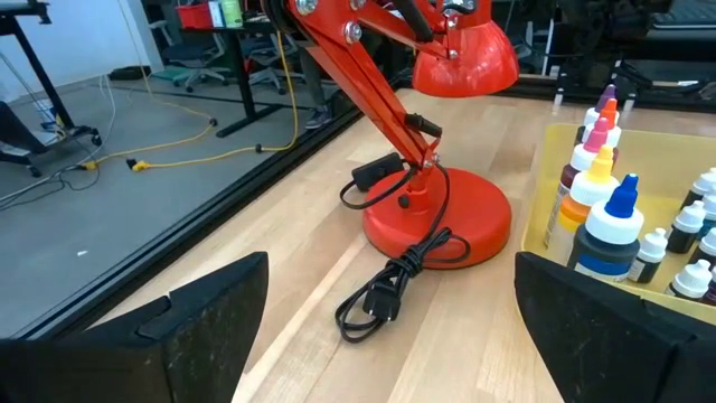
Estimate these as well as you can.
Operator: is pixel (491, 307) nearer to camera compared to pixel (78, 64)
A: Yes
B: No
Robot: A: Yes
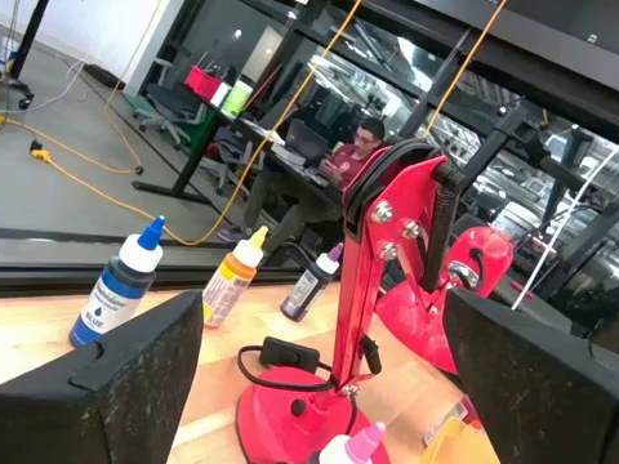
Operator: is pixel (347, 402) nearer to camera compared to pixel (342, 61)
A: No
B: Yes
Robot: B: Yes
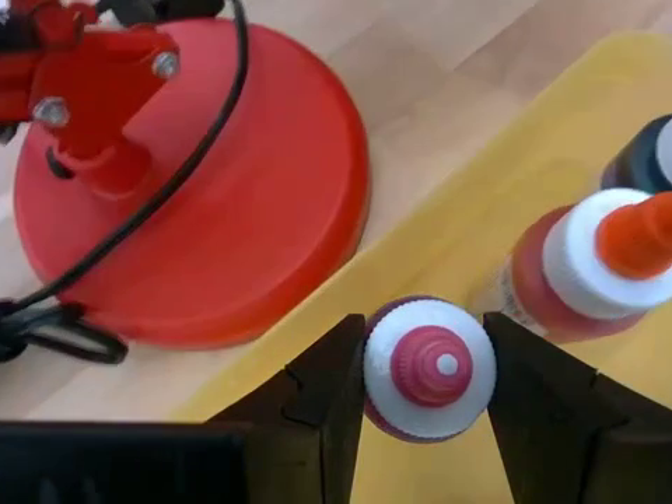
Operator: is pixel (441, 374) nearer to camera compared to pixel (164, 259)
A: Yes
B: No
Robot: A: Yes
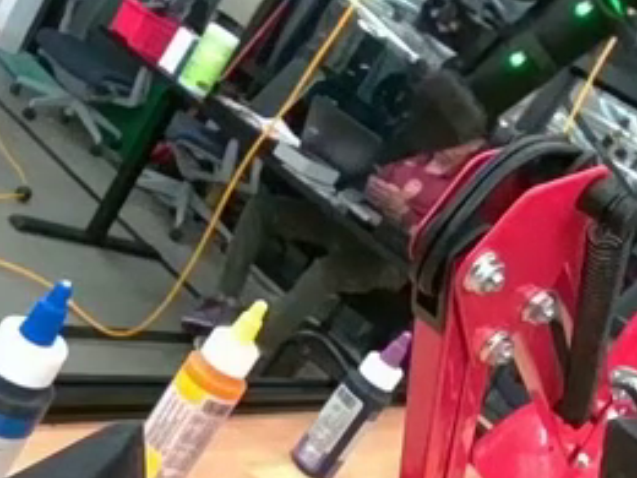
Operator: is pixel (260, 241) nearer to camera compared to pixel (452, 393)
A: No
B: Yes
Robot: A: No
